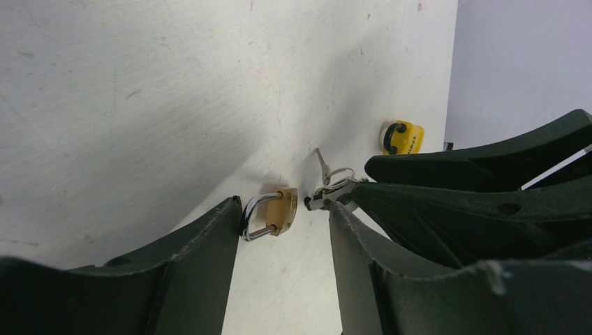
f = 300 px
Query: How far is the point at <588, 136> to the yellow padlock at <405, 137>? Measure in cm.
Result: About 18.8 centimeters
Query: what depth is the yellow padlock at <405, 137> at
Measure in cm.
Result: About 33.6 centimeters
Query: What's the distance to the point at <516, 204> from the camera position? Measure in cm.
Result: About 13.8 centimeters
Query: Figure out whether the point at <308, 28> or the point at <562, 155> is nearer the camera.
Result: The point at <562, 155>
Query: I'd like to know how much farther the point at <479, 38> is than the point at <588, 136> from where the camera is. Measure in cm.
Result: About 37.1 centimeters
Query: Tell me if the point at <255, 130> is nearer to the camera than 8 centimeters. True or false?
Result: False
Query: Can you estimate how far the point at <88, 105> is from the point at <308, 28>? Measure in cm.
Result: About 13.8 centimeters
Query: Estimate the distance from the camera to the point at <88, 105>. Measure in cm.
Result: About 10.6 centimeters
